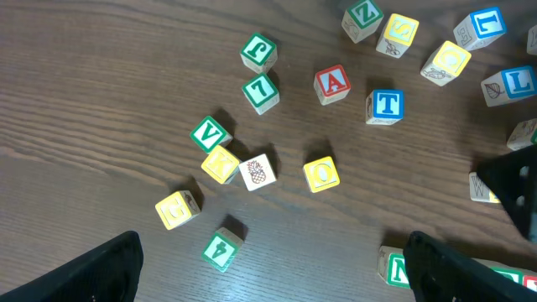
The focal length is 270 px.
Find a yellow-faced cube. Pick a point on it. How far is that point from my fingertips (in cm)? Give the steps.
Where the fingertips would meet: pixel (267, 247), depth ≈ 9.5 cm
Yellow-faced cube: pixel (320, 170), depth ≈ 27.5 cm
Forward = object depth − fingertip depth = 27.5 − 9.5 = 18.0 cm
Right of the fingertips ≈ 5.1 cm
Down from the fingertips ≈ -1.4 cm
Distance = √(forward² + right² + down²) = √(18.0² + 5.1² + (-1.4)²) = 18.8 cm
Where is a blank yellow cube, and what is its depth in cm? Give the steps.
Position in the image: (178, 209)
Edges: (169, 195), (185, 222)
Size in pixels = √((185 − 169)² + (222 − 195)²) = 31 px
Actual size ≈ 3.2 cm
Depth = focal length × actual size / size in pixels = 270 × 3.2 / 31 = 27.9 cm
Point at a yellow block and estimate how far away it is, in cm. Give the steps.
Position in the image: (451, 58)
Edges: (439, 50), (464, 66)
Size in pixels = √((464 − 439)² + (66 − 50)²) = 30 px
Actual size ≈ 3.0 cm
Depth = focal length × actual size / size in pixels = 270 × 3.0 / 30 = 27.0 cm
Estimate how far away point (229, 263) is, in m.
0.271
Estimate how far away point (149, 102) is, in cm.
33.0
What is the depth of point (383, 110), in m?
0.277
